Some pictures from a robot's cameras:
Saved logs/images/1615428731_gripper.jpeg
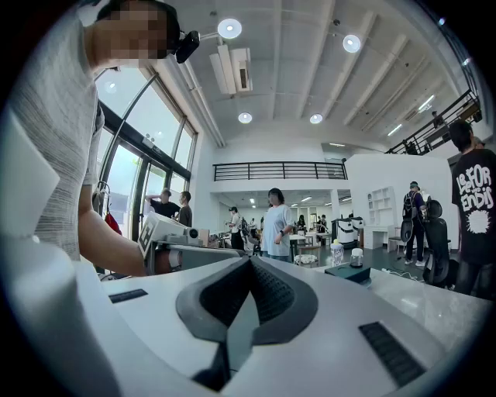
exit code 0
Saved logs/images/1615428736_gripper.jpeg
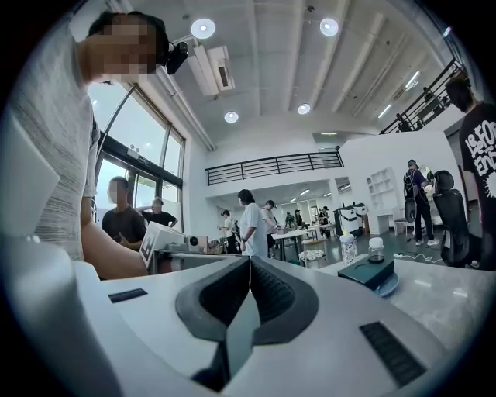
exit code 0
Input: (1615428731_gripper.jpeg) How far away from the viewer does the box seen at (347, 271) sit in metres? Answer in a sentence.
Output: I'd estimate 0.47 metres.
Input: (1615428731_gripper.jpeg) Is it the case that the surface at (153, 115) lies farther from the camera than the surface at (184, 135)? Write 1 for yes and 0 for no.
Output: 0
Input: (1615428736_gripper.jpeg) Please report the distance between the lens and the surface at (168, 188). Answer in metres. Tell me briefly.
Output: Close to 3.07 metres.
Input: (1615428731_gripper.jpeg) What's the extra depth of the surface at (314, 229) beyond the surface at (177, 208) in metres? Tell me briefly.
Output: Something like 3.04 metres.
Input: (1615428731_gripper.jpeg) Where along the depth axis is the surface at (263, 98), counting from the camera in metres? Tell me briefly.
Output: About 3.77 metres from the camera.
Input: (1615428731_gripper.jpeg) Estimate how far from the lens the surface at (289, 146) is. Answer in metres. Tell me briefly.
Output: Approximately 4.79 metres.
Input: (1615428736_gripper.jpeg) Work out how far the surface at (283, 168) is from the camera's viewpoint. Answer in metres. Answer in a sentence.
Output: The depth is 4.51 metres.
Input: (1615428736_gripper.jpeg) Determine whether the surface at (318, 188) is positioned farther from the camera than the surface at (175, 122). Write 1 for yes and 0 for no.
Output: 1
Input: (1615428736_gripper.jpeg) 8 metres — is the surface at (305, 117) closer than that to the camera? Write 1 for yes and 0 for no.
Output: 1
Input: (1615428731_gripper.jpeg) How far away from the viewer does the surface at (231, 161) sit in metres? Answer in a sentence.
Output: It's roughly 4.95 metres from the lens.
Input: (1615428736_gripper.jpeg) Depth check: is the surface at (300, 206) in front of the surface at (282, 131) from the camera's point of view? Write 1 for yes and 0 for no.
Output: 0
